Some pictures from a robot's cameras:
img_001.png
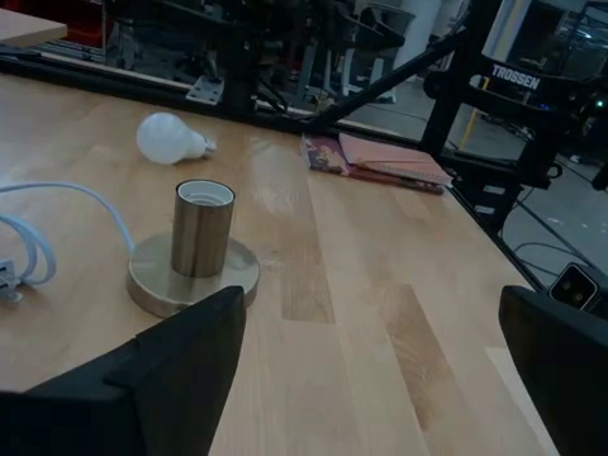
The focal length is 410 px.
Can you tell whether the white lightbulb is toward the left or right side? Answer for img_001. left
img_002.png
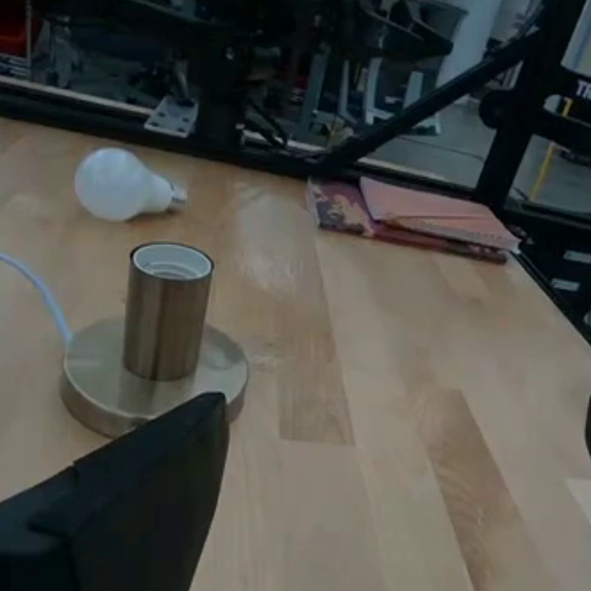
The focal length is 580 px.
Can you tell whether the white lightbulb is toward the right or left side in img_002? left
